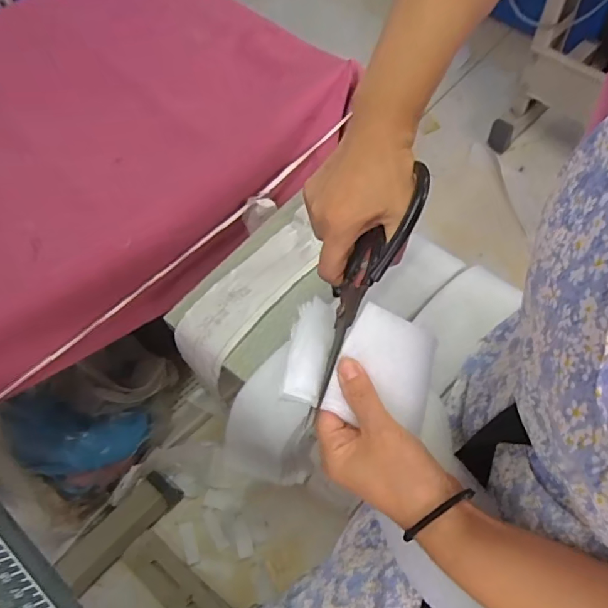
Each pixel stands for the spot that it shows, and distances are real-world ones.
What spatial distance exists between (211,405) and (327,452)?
74.7 centimetres

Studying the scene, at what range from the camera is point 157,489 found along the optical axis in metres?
0.89

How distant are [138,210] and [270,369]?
266 mm

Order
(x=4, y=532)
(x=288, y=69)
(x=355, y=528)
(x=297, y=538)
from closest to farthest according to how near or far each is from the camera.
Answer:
(x=4, y=532) < (x=355, y=528) < (x=288, y=69) < (x=297, y=538)

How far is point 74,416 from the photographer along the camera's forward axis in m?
0.85

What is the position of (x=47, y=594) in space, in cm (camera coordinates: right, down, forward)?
(-12.7, 14.6, 24.0)

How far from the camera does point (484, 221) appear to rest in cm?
125.2

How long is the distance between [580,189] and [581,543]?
0.20 metres

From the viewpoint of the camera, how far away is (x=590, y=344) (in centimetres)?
19.0

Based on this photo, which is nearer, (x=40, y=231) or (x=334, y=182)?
(x=334, y=182)

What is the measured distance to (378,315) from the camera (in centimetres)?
32.4

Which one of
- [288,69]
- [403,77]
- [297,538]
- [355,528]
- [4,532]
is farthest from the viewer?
[297,538]

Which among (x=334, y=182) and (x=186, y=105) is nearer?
(x=334, y=182)

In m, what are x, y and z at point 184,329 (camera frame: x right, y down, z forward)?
(-0.144, 0.036, 0.622)

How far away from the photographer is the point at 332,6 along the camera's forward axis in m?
1.95

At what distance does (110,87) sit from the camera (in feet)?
2.47

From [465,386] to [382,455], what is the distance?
15.7 centimetres

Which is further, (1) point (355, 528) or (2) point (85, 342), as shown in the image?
(2) point (85, 342)

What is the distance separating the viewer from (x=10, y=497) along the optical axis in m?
0.80

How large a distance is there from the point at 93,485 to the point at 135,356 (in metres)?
0.24

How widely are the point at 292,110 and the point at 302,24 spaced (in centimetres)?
142.8

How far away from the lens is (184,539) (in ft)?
2.95

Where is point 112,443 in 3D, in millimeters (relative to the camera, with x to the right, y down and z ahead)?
(-337, 254, 880)
